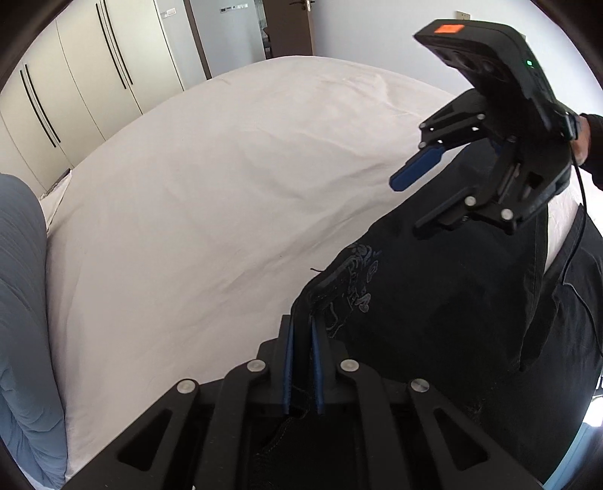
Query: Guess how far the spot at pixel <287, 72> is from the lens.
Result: approx. 53.2 centimetres
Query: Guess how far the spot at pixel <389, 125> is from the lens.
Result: approx. 34.1 centimetres
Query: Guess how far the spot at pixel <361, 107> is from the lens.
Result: approx. 37.9 centimetres
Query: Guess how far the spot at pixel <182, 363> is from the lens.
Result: approx. 18.5 centimetres
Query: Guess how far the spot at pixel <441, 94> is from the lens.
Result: approx. 42.0 centimetres
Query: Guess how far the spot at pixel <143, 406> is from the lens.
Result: approx. 15.9 centimetres
